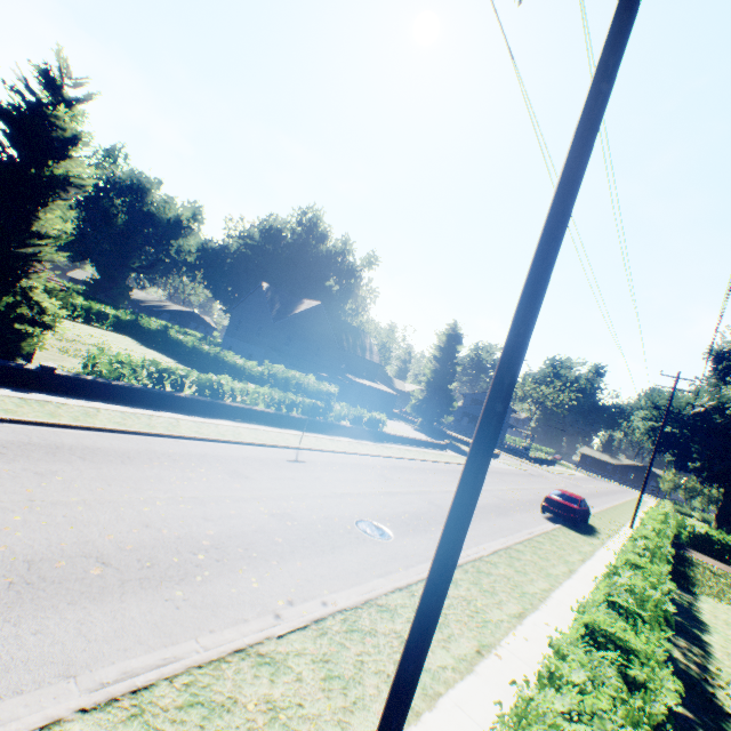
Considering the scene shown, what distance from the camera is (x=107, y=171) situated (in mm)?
65125

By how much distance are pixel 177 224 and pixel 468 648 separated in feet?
248

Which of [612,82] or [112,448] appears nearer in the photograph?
[612,82]

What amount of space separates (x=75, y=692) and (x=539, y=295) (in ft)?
20.1

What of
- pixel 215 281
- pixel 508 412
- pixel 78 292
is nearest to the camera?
pixel 215 281

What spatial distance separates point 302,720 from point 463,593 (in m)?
5.31

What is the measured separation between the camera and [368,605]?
6727mm

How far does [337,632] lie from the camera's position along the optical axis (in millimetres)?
5781

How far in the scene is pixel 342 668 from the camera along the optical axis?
5.10m

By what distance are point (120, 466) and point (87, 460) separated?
27.7 inches

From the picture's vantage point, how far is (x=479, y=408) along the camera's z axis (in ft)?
228

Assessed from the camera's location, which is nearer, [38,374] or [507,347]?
[507,347]

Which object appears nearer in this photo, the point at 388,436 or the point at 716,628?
the point at 716,628

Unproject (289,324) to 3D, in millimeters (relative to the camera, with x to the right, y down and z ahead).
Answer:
(-8942, -4774, 43031)

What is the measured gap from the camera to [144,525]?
6.99m

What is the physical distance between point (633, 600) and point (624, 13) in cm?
890

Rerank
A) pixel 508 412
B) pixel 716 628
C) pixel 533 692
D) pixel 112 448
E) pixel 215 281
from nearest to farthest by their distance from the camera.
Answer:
pixel 533 692 → pixel 112 448 → pixel 716 628 → pixel 215 281 → pixel 508 412

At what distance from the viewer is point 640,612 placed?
23.1ft

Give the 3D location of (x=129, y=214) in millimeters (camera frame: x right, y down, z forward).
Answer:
(-40796, -26177, 63219)

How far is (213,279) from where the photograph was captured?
58312 mm

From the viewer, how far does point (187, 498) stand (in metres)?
8.63

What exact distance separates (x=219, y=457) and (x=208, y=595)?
22.5 ft

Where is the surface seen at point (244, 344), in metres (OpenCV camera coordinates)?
(-14.68, -2.57, 44.53)
